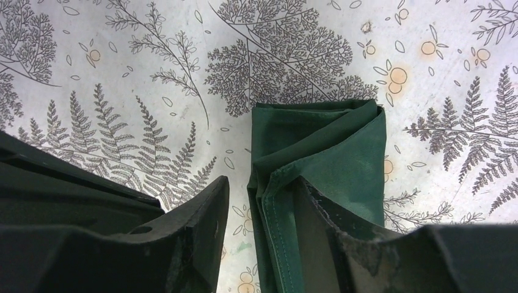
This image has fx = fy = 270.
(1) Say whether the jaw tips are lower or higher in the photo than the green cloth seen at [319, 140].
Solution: Lower.
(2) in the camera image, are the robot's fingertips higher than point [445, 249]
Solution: Yes.
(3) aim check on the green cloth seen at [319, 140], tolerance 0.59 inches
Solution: No.
